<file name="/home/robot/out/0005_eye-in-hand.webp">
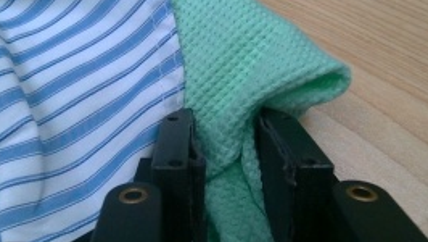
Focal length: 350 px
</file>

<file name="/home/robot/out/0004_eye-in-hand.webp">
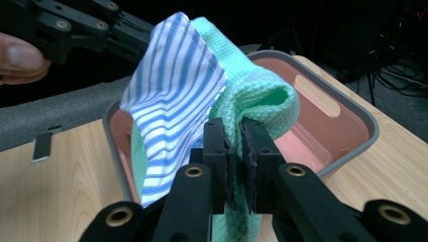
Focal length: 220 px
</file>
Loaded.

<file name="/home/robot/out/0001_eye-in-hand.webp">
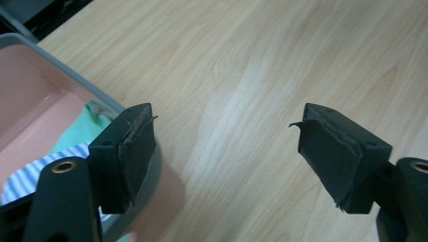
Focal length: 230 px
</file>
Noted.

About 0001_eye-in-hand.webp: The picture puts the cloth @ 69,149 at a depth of 216 millimetres.
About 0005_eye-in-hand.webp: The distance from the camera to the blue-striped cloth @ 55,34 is 119 millimetres.
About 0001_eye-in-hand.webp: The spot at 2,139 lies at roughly 282 millimetres from the camera.
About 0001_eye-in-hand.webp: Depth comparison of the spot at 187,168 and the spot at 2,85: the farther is the spot at 2,85.
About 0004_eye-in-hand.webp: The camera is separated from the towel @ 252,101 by 100 millimetres.
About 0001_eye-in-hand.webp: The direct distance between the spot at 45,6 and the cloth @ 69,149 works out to 1665 millimetres.
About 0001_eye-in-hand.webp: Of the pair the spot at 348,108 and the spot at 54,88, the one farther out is the spot at 54,88.
